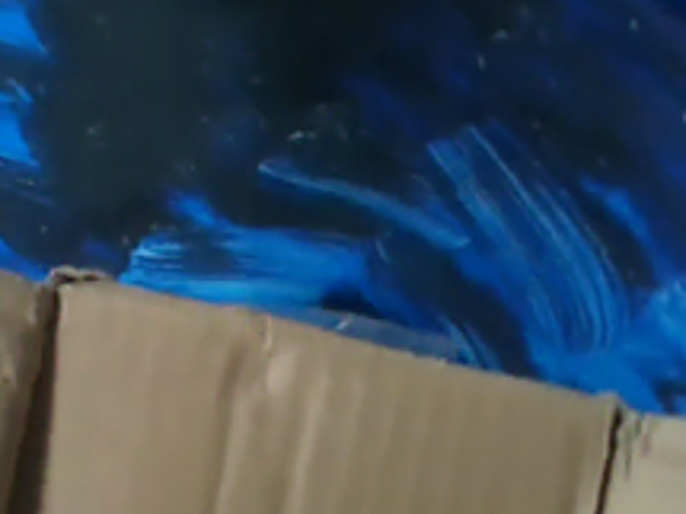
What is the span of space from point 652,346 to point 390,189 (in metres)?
0.084

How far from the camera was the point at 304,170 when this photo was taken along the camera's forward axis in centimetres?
41.4

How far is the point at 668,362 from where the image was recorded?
417 mm

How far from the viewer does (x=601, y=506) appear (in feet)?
0.892

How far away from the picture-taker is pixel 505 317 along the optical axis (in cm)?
41.4

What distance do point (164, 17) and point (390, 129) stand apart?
0.073 m

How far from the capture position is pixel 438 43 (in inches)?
16.84

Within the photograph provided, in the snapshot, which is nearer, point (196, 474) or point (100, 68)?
point (196, 474)

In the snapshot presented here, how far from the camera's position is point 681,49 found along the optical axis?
436 mm

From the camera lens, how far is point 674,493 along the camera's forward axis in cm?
26.7

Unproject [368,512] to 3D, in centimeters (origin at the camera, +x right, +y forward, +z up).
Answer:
(0.5, 26.5, -4.7)

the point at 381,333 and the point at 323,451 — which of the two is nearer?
the point at 323,451

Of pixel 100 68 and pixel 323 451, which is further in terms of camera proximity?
pixel 100 68

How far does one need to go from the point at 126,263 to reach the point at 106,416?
0.144 m

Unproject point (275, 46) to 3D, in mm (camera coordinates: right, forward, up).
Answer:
(-19, 421, 61)

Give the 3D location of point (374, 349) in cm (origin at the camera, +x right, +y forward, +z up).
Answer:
(0.6, 27.1, -1.7)

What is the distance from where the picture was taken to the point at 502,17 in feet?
1.418

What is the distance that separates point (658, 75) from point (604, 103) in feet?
0.060

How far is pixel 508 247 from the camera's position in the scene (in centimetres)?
41.8

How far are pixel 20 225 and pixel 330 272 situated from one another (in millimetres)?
88

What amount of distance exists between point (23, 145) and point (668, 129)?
0.607ft
